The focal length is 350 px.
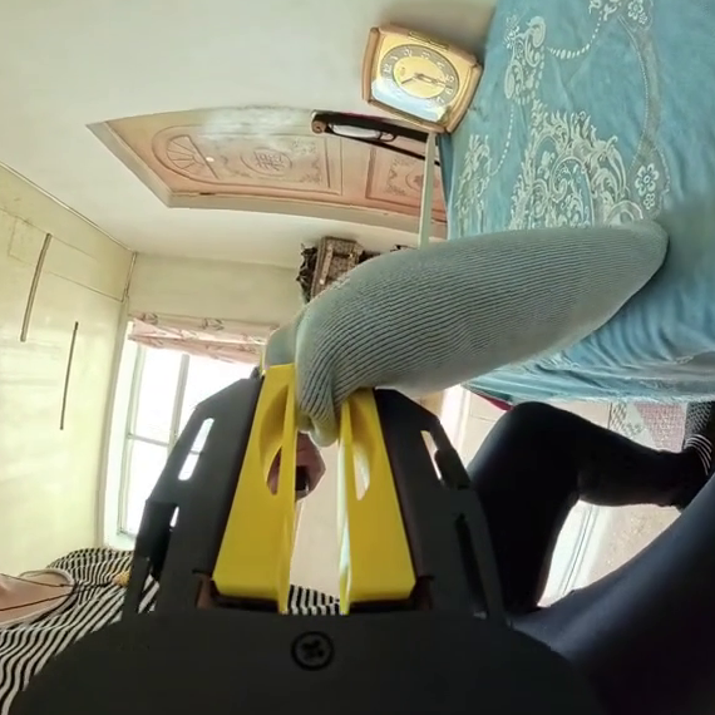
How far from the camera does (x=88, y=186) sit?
2.148 metres

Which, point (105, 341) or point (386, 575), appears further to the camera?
point (105, 341)

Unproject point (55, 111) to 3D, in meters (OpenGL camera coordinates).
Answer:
(-1.627, 1.450, -1.229)

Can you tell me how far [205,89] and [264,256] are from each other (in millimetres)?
2238

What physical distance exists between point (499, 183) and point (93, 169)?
2701 millimetres

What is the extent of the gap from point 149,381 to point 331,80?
3.901m

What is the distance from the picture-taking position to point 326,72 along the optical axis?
1.188 meters

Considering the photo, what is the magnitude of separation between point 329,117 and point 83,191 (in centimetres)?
227.5

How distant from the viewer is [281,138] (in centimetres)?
177.8

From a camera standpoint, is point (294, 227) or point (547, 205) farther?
point (294, 227)

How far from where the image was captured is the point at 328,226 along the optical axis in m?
2.695

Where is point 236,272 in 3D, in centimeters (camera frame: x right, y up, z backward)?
(-131.6, 94.9, -367.5)

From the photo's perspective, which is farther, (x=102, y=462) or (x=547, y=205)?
(x=102, y=462)

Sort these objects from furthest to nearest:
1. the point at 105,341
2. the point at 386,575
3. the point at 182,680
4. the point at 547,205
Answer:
the point at 105,341, the point at 547,205, the point at 386,575, the point at 182,680

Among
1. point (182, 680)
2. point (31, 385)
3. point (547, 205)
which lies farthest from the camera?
point (31, 385)

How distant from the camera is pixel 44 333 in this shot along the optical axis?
246.3 cm

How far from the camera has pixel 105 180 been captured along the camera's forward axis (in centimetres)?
207.7

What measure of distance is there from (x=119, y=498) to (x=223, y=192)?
12.925ft

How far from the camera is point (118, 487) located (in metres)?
3.673

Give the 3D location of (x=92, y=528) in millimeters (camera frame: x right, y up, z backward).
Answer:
(-3352, -2163, -3326)

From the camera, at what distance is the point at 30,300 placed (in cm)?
223.0

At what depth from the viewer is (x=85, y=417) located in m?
3.226

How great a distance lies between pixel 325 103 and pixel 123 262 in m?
3.322
